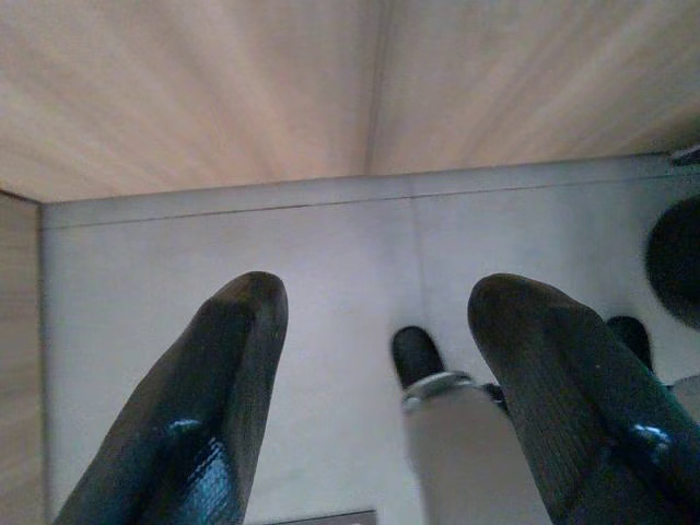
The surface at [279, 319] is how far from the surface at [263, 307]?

It comes to 17 millimetres.

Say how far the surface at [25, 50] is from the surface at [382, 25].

~219 millimetres

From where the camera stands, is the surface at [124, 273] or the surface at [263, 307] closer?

Should be the surface at [263, 307].

